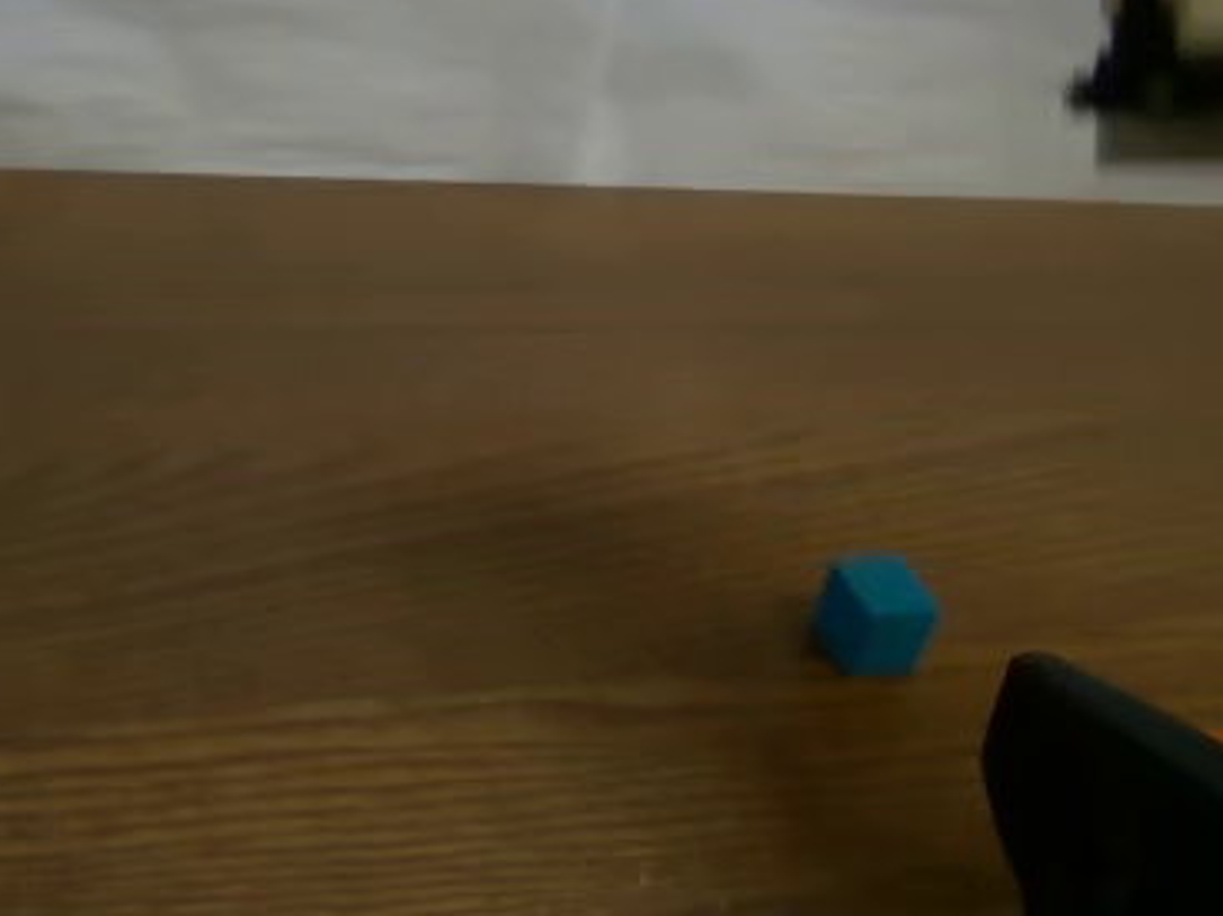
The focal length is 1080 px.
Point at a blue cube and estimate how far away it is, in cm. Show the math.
Location: (874, 614)
Edge pixels: (814, 614), (938, 614)
Size in pixels = 938 − 814 = 124 px
Actual size ≈ 3.8 cm
Distance from the camera = focal length × actual size ÷ size in pixels = 1080 × 3.8 ÷ 124 = 33.1 cm
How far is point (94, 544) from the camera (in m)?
0.359
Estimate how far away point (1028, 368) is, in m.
0.552
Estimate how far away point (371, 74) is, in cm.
62.2
